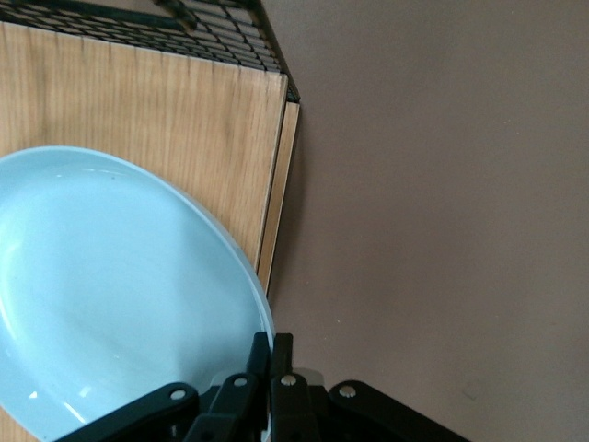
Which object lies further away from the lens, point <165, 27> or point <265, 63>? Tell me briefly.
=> Between point <165, 27> and point <265, 63>, the one lying at greater depth is point <265, 63>.
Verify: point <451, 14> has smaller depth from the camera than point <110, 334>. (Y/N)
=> N
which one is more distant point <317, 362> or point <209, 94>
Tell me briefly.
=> Of point <317, 362> and point <209, 94>, the one farther from the camera is point <317, 362>.
